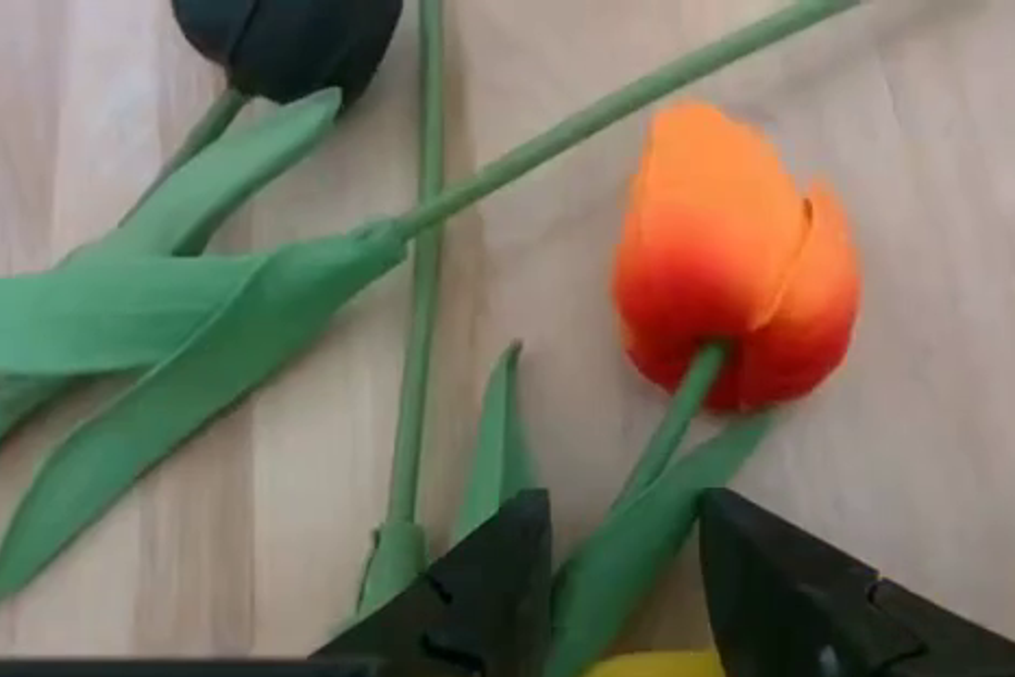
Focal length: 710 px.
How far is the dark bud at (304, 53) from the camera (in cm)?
12.8
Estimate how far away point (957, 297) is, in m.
0.12
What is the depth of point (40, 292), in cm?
11.5
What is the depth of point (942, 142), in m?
0.13
